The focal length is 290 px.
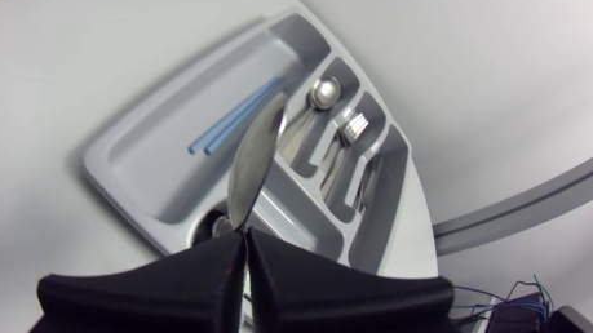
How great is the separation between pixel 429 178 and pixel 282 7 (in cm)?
58.9

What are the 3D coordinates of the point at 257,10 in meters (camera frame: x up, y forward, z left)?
(0.246, 0.416, 0.054)

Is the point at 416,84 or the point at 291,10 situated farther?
the point at 416,84

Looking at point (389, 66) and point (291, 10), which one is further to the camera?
point (389, 66)

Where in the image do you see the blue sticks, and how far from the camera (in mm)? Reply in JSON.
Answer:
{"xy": [224, 132], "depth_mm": 276}

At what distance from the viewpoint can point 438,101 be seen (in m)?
0.615

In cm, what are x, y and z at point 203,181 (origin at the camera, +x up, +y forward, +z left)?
(-1.3, 24.1, 7.9)

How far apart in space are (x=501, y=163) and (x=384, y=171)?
46.6 cm

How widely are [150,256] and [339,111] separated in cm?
29.0

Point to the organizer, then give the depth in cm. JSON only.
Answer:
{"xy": [127, 152], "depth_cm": 20.3}

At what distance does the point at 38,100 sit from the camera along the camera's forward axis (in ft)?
0.531

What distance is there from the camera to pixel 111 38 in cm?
22.7

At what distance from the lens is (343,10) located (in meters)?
0.547

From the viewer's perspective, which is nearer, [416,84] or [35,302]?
[35,302]

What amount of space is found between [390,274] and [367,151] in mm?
182

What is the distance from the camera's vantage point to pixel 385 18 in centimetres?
53.1

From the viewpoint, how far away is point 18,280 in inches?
4.58

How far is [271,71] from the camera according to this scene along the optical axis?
374mm

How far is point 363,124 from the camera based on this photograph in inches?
17.45
